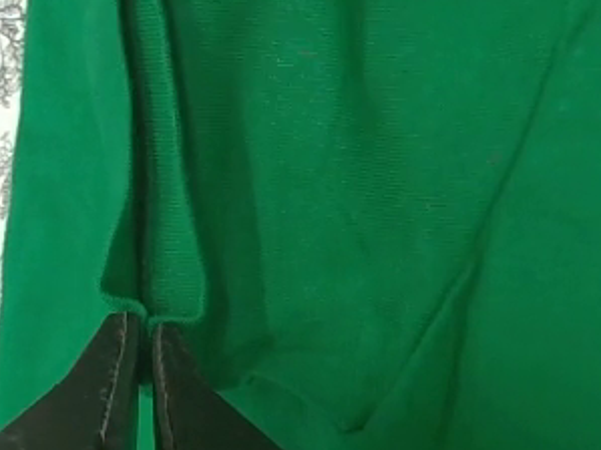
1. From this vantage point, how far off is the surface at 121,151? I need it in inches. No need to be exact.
~6 in.
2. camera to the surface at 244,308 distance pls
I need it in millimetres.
~164 mm.
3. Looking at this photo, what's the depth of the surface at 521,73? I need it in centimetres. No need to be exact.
~16 cm.
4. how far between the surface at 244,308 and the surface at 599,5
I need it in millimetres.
~86 mm.
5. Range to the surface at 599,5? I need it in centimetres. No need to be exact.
~15 cm.
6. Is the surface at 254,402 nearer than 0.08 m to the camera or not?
No.
